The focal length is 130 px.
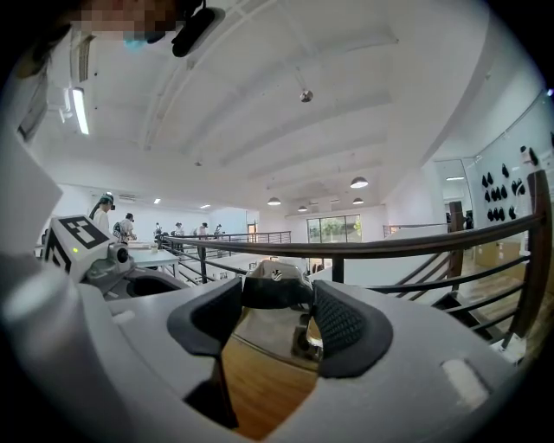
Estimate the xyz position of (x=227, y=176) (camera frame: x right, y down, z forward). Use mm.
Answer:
(-1898, -1635, 4785)

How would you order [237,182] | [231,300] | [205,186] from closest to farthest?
[231,300]
[205,186]
[237,182]

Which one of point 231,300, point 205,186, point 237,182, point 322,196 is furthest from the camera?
point 322,196

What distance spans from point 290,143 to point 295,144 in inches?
6.18

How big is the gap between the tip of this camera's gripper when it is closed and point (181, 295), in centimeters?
6.9

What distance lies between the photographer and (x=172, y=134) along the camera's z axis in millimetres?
2567

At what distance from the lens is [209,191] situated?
454.9 cm

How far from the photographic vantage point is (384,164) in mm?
3613

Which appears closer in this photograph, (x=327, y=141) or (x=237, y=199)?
(x=327, y=141)

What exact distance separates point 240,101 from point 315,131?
1957mm

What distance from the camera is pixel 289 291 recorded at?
3.21 inches

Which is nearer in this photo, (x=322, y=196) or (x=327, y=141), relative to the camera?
(x=327, y=141)

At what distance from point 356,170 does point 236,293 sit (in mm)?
5341

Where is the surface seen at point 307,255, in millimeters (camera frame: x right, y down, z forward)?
(165, 192, 665)

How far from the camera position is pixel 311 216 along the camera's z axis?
6.00 meters

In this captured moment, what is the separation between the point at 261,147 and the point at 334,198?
3879 mm

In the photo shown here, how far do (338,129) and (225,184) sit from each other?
420.8 cm

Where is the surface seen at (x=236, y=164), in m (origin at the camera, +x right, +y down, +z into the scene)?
(-1.414, -1.946, 4.402)

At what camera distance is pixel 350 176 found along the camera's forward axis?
4453mm

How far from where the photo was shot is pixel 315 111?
7.772ft

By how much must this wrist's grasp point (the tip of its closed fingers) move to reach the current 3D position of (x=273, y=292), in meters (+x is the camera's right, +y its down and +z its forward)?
(0.005, -0.004, -0.024)

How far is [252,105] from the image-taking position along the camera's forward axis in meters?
2.20

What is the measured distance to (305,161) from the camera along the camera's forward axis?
410.7 centimetres

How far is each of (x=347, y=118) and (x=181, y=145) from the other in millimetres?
4504

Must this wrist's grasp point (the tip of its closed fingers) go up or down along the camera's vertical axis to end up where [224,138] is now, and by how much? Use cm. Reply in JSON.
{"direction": "up", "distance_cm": 225.7}

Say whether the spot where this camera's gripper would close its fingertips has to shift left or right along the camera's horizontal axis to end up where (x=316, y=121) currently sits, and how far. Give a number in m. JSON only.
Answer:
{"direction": "right", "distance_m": 0.965}

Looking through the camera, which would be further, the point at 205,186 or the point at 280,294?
the point at 205,186
